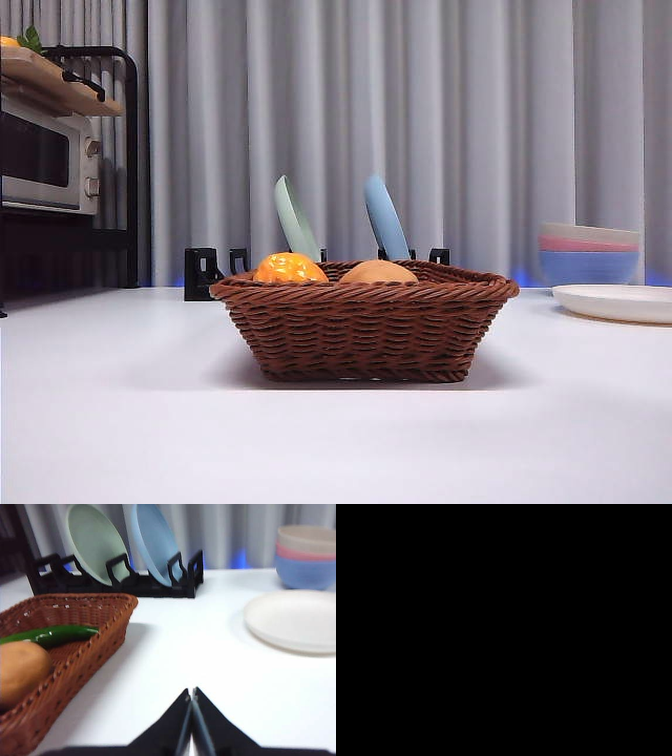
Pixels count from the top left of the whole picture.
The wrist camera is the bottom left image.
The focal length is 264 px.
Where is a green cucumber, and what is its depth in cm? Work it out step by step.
Location: (49, 635)
Edge pixels: (47, 627), (51, 647)
Size in pixels = √((51 - 47)² + (647 - 627)²) = 20 px
Actual size ≈ 3.1 cm
Distance from the camera = focal length · actual size / size in pixels = 264 · 3.1 / 20 = 40.9 cm
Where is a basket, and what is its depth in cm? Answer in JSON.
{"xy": [87, 645], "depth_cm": 29.5}
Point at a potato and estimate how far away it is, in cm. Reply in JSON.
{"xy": [20, 671], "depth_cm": 26.5}
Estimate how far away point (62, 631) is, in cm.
39.0
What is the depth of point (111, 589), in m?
0.62
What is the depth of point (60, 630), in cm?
39.1
